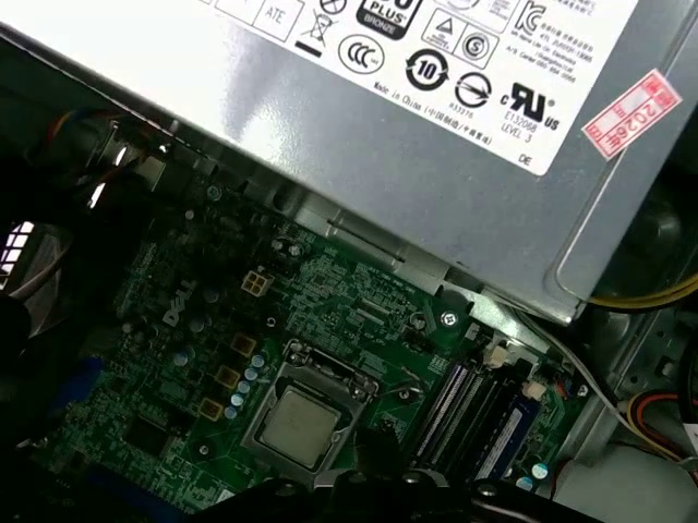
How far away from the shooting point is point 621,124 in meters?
0.069

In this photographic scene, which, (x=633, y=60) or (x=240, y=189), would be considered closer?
(x=633, y=60)

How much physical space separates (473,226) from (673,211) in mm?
205

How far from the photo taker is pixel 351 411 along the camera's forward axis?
21.3 centimetres

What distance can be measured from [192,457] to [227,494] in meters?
0.026

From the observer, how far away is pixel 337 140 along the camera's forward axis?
72 mm

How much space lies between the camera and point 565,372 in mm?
209

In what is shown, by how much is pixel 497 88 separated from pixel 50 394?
0.189 metres

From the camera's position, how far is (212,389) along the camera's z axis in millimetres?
218

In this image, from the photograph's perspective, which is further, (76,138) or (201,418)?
(201,418)

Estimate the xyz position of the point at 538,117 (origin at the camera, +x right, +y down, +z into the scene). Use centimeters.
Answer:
(3.1, -2.5, 7.0)

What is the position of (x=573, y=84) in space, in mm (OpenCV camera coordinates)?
(37, -30, 70)

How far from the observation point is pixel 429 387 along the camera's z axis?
21.4cm

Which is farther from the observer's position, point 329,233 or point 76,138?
point 329,233

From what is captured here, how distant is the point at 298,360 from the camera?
214 mm

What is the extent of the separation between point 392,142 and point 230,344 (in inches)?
6.76

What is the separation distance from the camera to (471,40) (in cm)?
7.0

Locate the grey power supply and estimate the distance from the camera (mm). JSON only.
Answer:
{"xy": [436, 131], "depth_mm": 71}

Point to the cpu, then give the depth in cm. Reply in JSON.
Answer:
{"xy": [300, 423], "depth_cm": 21.3}
